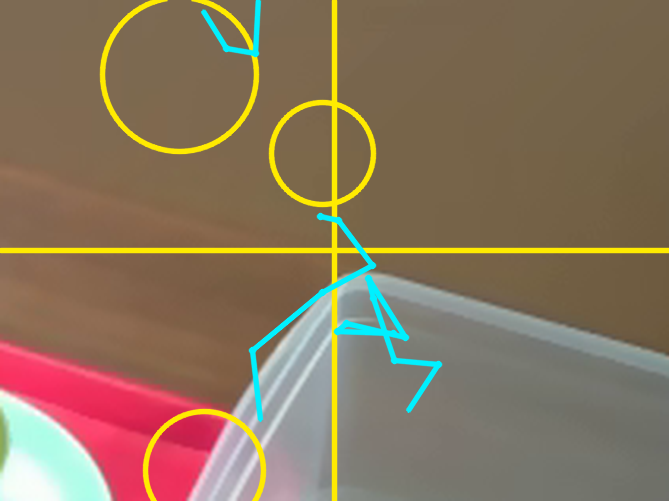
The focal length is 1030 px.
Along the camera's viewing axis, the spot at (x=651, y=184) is 58.4 cm out.
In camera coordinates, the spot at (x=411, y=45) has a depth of 58.7 cm.
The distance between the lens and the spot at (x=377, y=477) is 39.4 cm.
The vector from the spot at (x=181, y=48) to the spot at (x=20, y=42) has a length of 9.7 cm.
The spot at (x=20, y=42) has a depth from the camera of 63.5 cm.
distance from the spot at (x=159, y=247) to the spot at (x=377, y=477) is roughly 24.8 cm
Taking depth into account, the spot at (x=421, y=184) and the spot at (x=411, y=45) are 8.1 cm apart.
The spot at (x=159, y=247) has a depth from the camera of 59.6 cm.
